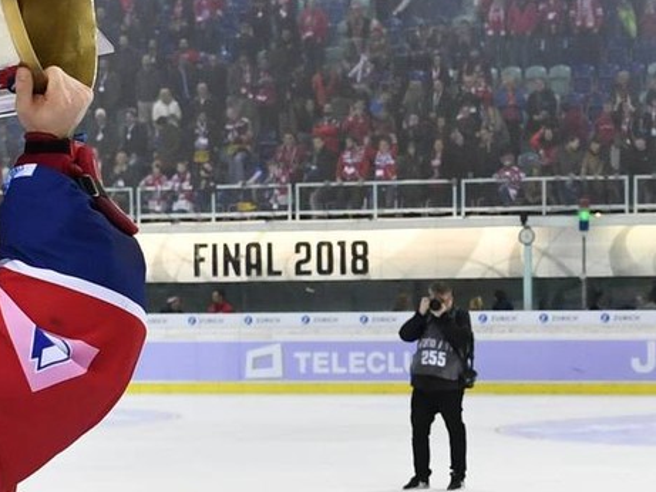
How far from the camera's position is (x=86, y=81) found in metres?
1.93

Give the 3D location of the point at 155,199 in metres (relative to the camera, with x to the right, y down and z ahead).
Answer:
(-2.51, -0.68, 29.84)

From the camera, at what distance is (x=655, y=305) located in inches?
1071

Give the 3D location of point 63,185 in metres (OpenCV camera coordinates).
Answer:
(-0.25, -0.06, 1.96)

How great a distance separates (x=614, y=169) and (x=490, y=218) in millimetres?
1868

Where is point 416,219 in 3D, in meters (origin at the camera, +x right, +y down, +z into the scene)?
(1.21, -0.36, 28.06)

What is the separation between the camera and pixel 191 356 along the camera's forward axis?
26.5 metres

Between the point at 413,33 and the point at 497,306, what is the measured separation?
18.8ft

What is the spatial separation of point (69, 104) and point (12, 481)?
48cm

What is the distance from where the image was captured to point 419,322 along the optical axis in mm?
13893

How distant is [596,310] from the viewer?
2625 centimetres

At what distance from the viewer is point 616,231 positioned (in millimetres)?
27130

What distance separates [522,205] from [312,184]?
3154 mm

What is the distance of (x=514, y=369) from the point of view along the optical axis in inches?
1016

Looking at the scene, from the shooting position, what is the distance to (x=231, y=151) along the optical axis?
100 feet

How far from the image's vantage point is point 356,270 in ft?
91.8

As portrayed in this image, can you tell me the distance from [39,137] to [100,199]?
96 mm
